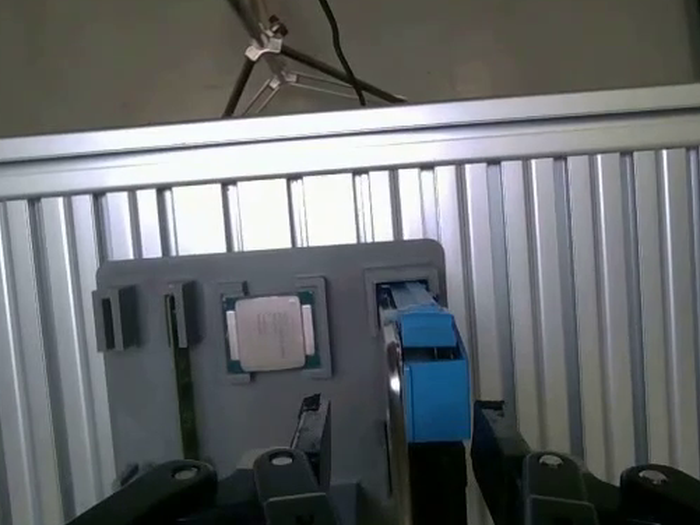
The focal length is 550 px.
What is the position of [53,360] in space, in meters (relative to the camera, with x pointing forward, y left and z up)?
(0.338, 0.182, -0.060)

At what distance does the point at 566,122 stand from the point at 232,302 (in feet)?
0.736

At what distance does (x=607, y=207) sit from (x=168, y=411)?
0.290 meters

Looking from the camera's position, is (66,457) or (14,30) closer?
(66,457)

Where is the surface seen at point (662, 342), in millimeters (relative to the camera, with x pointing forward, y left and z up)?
(328, -191, -49)

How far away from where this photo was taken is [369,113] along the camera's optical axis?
322mm

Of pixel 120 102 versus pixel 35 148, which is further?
pixel 120 102

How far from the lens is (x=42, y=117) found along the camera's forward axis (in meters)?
1.124

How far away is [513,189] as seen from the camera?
1.065 feet

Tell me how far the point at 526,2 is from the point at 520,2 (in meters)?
0.011

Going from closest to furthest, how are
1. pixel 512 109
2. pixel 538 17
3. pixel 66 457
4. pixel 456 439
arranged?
pixel 456 439, pixel 512 109, pixel 66 457, pixel 538 17

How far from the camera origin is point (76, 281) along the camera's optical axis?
33.4cm

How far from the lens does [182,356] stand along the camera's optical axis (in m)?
0.313

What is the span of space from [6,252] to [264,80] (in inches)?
29.67

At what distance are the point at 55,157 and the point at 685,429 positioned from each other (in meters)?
0.418

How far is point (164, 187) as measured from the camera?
33.0 cm

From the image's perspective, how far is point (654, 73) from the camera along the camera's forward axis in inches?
42.12

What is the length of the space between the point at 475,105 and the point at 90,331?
270 millimetres

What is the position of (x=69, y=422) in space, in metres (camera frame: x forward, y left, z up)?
(0.341, 0.173, -0.099)

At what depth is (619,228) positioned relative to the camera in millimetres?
324

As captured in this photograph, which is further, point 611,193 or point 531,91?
point 531,91

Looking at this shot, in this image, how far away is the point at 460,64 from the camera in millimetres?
1083

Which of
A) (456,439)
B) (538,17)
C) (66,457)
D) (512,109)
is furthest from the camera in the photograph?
(538,17)
